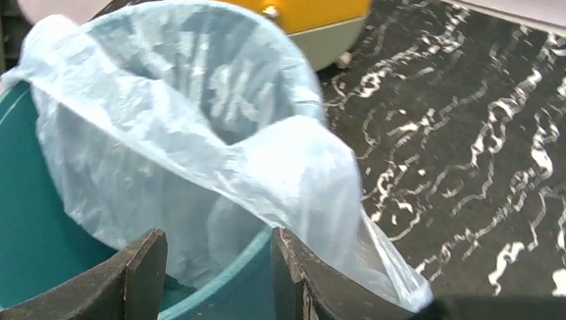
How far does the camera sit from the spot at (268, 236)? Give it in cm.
about 19.3 centimetres
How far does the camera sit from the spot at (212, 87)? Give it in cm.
about 31.2 centimetres
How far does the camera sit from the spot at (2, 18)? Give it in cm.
about 37.5 centimetres
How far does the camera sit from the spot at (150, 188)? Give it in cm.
about 27.8 centimetres
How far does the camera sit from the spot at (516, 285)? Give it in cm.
about 42.2 centimetres
